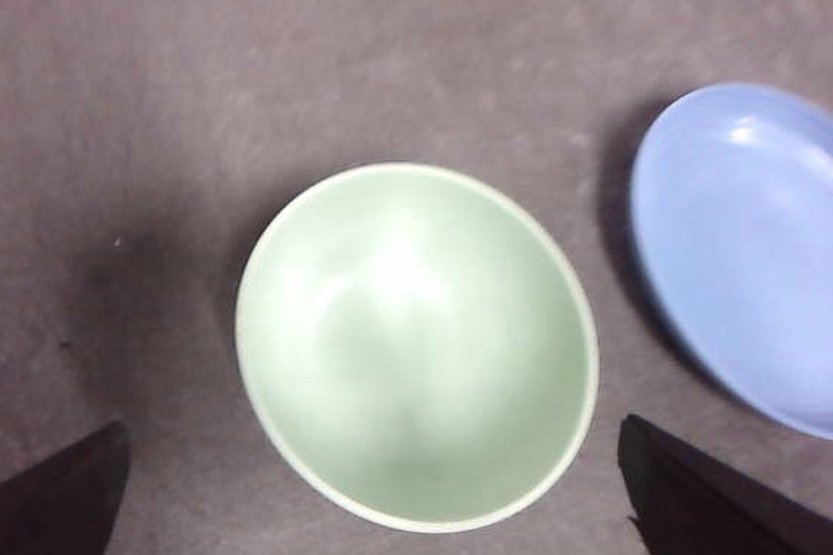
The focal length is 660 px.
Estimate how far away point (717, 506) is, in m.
0.090
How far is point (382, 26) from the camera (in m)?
0.359
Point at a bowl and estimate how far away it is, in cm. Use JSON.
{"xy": [417, 344], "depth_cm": 29.3}
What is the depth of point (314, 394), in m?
0.268
